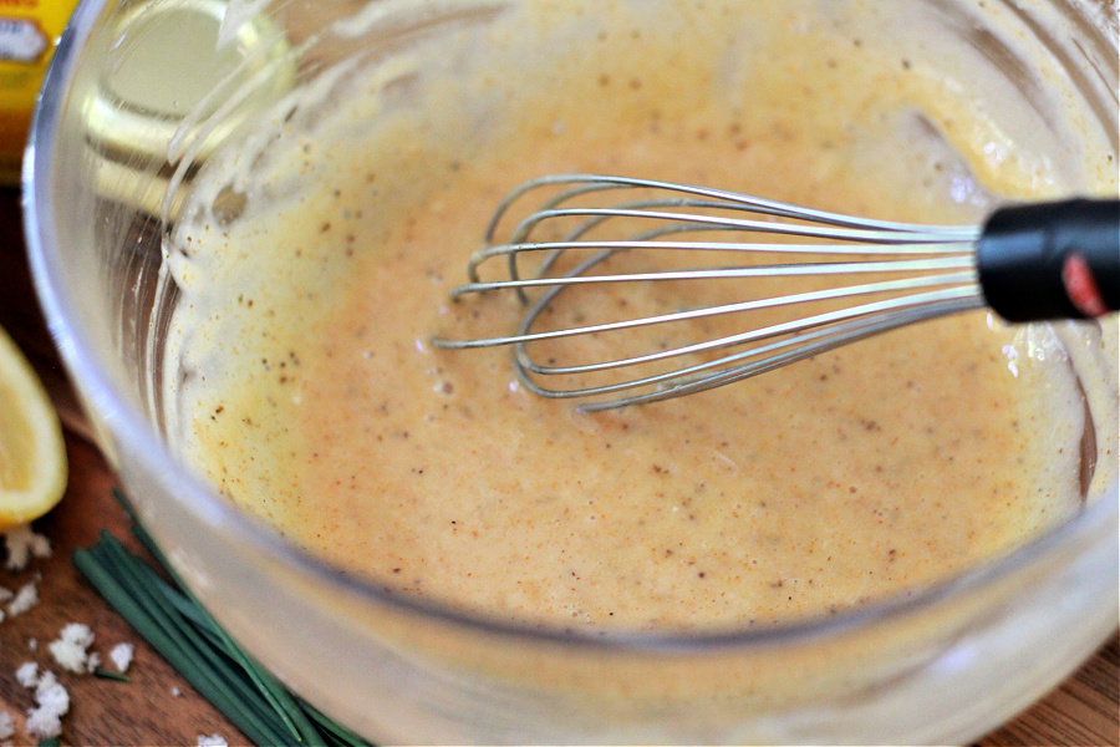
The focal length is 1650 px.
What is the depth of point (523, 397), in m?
0.37
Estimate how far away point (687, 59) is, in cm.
41.4
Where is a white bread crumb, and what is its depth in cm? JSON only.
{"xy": [47, 707], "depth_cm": 33.7}
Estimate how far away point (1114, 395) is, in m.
0.37
